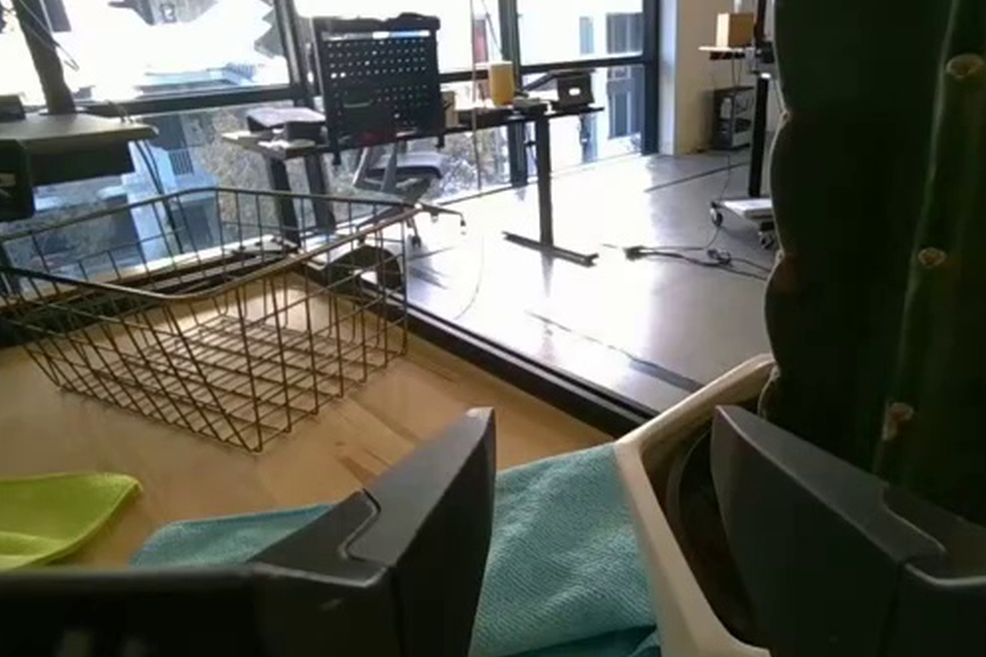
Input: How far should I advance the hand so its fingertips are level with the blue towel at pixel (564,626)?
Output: 11 centimeters along the approach axis.
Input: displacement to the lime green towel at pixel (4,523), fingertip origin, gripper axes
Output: 32 centimeters to the left, 18 centimeters down and 21 centimeters forward, gripper frame.
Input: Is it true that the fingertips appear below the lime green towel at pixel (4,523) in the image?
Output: No.
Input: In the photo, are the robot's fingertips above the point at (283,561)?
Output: Yes.
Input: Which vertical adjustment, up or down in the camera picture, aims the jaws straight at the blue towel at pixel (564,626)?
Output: Nudge it down.
